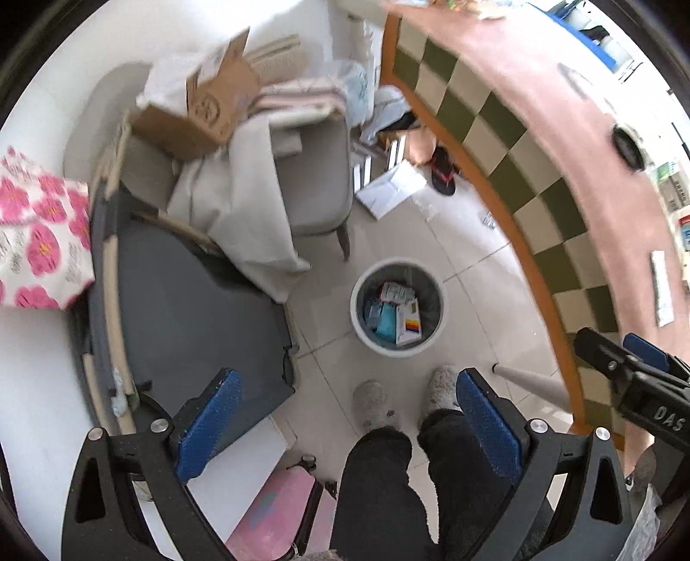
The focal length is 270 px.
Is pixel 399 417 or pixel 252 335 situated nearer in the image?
pixel 252 335

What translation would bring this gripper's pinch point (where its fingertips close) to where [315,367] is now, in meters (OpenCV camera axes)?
(-0.104, 0.223, 0.750)

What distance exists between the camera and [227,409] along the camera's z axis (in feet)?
0.301

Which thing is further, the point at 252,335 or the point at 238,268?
the point at 252,335

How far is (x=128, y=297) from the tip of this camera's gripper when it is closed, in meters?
0.310

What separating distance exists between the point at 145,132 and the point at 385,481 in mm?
814

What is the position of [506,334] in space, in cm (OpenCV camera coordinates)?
(60.7, 16.3, 86.7)

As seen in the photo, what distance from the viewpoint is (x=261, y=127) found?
1.161 ft

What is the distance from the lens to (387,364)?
87.3 centimetres

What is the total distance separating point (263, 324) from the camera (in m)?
0.713

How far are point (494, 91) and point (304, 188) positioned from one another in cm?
39.4

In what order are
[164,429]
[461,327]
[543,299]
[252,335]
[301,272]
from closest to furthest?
[164,429], [543,299], [252,335], [301,272], [461,327]

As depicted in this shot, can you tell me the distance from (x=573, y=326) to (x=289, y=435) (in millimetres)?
905

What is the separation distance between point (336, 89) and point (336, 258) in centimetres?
57.2

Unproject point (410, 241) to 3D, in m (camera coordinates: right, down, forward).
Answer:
(0.230, -0.177, 0.922)

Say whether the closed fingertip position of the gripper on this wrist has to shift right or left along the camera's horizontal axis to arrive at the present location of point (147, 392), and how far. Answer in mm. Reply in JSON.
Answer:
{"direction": "left", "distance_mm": 259}

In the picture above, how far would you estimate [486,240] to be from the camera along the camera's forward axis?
91.2 centimetres

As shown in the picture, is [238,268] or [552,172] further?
[238,268]

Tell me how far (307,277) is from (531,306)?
34.78 inches

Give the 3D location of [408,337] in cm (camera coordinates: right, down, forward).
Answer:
(16.5, 12.1, 68.6)

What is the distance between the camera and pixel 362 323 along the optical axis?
2.205ft

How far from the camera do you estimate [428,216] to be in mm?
931

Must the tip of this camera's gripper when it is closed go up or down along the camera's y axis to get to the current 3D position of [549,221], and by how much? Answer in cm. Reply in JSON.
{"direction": "up", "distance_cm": 13.1}

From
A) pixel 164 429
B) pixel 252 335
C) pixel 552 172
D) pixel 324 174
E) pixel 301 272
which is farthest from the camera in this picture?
pixel 301 272

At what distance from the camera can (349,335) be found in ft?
2.919

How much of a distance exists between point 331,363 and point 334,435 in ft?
0.885

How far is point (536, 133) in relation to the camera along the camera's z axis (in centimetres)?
20.4
